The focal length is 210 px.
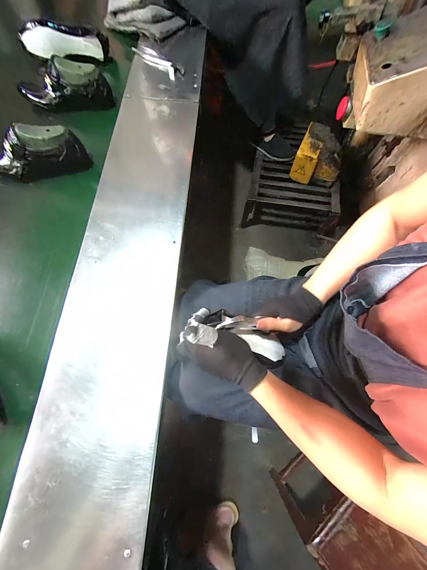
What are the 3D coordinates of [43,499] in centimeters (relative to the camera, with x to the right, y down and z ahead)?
(-27.4, 34.5, 34.0)

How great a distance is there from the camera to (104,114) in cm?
68.2

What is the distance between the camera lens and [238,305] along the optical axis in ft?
1.506

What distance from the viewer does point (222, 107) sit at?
101.8 centimetres

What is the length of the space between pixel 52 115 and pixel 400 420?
1080 mm

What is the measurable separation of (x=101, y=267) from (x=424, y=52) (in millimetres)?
957

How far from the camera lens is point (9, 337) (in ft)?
1.450

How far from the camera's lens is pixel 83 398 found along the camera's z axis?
383mm

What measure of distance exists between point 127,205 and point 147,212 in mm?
50

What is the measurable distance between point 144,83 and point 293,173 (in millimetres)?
743

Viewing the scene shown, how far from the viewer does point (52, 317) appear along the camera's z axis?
1.502 ft

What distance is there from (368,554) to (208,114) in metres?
1.661

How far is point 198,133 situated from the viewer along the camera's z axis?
1098 millimetres

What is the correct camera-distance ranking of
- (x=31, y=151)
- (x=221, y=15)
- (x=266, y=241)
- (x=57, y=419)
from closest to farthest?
(x=57, y=419) → (x=31, y=151) → (x=221, y=15) → (x=266, y=241)

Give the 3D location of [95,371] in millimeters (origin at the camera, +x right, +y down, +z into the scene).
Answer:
(-226, 167, 405)

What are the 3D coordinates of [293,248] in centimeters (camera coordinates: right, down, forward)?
(49.0, -22.3, 128.8)

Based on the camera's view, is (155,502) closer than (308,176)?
Yes

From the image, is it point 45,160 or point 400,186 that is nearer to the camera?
point 45,160

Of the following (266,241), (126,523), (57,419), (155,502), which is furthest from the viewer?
(266,241)

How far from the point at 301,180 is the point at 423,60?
0.564 m

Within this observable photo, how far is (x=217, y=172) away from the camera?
49.58 inches

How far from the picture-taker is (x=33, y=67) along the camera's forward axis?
1.140 meters

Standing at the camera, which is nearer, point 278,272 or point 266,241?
point 278,272
